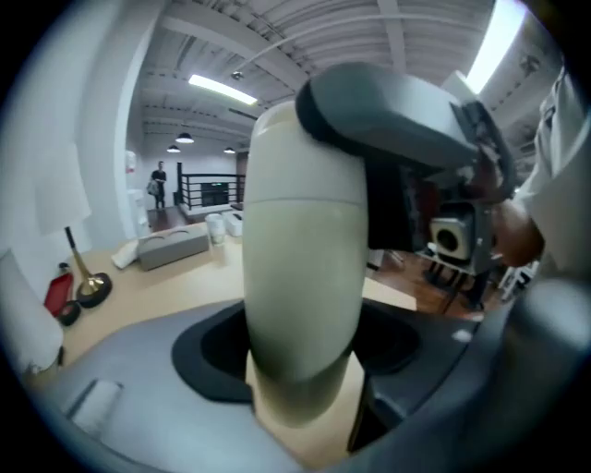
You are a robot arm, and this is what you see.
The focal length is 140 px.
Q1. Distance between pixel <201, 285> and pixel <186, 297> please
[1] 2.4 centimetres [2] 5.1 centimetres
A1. 2

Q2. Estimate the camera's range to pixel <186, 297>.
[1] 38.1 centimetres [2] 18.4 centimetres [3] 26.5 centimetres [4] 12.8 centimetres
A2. 3

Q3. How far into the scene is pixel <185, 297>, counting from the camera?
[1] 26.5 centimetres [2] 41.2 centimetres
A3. 1

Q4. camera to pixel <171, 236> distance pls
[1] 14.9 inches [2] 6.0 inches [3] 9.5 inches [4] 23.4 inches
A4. 1

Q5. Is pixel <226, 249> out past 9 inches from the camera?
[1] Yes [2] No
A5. 1

